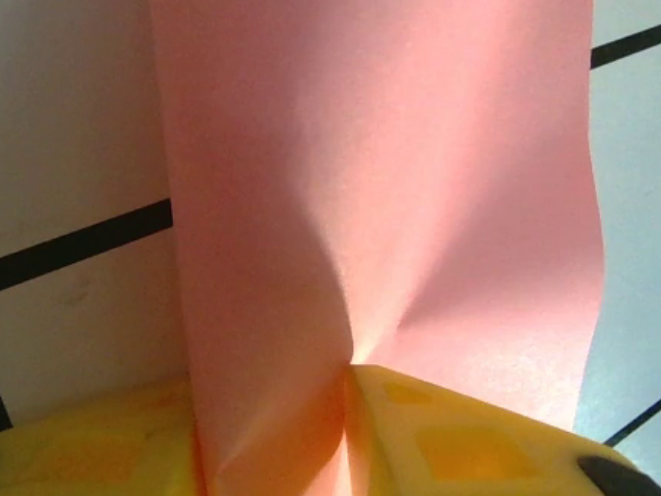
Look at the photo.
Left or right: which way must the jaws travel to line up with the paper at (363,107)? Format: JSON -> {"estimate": "right"}
